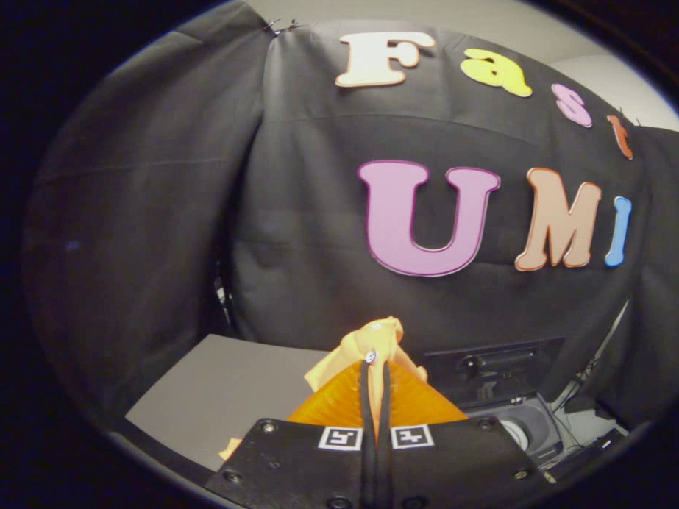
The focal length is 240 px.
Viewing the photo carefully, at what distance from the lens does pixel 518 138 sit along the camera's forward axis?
1.301 feet

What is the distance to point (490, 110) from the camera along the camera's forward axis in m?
0.40

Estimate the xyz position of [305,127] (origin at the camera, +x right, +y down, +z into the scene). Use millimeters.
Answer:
(-96, -351, 507)

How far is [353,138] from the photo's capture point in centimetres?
49.3

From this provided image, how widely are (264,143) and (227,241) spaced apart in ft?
0.97

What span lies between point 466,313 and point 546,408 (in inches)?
15.60

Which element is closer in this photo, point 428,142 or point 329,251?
point 428,142

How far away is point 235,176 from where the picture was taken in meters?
0.51

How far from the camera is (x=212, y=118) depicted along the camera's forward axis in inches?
15.24

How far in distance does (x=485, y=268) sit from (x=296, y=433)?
23.08 inches

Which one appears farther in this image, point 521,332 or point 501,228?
point 521,332

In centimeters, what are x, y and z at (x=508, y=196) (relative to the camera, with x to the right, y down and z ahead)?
(38.2, -16.2, 44.3)

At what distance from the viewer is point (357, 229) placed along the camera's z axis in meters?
0.55

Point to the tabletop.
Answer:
[213,389]

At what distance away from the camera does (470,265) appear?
1.693 ft

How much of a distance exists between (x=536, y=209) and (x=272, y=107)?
715 millimetres

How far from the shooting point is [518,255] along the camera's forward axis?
477mm

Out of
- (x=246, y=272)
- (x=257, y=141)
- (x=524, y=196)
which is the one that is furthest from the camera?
(x=246, y=272)
